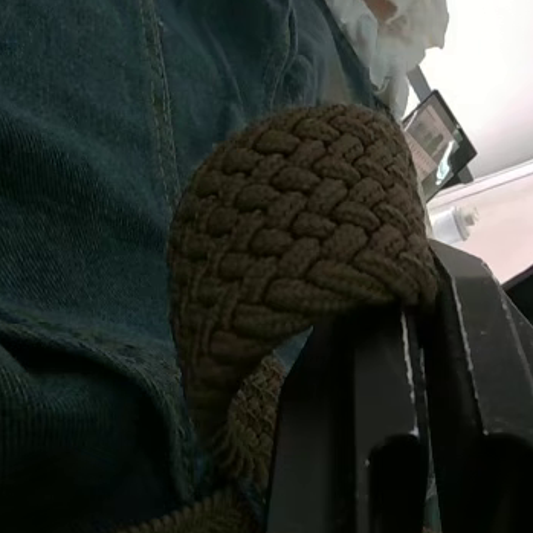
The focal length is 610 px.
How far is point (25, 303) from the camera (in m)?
0.118
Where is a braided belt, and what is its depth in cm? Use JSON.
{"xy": [300, 228], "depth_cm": 7.5}
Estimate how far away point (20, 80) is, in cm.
14.7
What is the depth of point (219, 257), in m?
0.076
